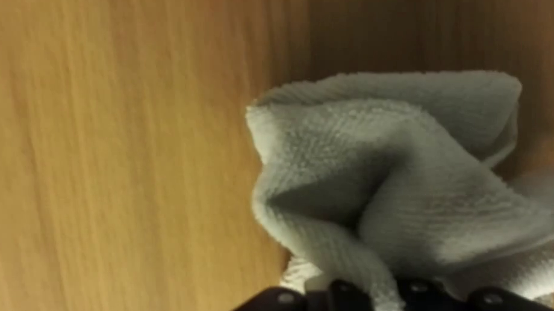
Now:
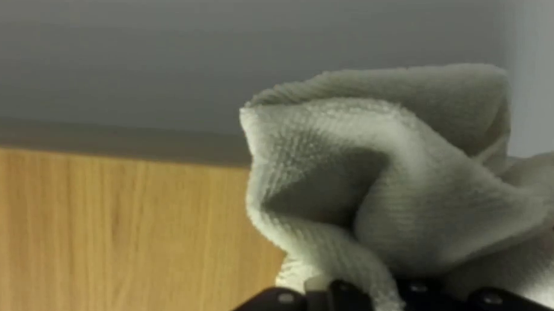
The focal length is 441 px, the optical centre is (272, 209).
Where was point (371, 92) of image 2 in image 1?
moved
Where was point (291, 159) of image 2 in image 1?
moved
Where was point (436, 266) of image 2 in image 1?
moved
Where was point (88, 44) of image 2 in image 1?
out of view
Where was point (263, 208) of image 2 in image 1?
moved
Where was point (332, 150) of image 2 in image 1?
moved
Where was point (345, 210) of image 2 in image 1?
moved
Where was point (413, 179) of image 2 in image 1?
moved
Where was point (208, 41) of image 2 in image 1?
out of view
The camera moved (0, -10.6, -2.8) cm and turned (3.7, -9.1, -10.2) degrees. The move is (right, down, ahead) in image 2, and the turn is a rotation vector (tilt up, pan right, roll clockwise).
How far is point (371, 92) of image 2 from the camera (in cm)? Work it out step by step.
Match in image 1: it moved, so can't triangulate
Estimated depth ≈ 14.0 cm
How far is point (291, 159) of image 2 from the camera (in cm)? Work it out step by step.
Match in image 1: it moved, so can't triangulate
Estimated depth ≈ 13.8 cm
